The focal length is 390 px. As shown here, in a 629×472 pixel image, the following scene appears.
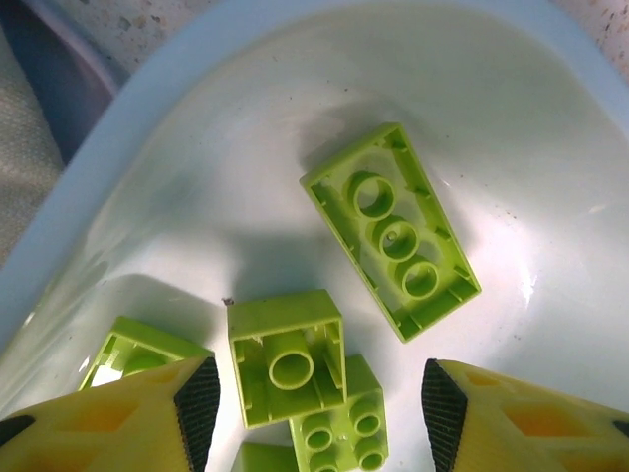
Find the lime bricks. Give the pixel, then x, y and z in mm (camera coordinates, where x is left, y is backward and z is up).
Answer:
[389,231], at (-23, -119, 1)

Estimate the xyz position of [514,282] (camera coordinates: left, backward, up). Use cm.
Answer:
(-7.5, -14.4, -1.7)

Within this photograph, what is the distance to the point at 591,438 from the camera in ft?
0.19

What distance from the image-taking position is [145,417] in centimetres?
6.2

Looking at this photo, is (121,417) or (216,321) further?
(216,321)

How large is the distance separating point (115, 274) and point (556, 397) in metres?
0.11

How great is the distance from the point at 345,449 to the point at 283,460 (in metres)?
0.03

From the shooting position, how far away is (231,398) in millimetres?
136

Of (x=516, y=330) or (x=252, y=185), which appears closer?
(x=252, y=185)

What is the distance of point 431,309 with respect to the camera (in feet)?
0.43

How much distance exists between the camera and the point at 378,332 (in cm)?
14.1

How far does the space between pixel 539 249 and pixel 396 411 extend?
0.272 ft

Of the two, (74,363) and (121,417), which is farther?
(74,363)

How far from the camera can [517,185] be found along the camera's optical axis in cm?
11.7

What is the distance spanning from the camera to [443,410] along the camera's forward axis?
8.3 cm

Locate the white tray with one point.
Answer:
(146, 88)

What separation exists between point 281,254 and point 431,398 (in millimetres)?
61

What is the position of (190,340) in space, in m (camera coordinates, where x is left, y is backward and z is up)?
(0.040, -0.125, -0.034)

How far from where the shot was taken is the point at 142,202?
0.11 meters
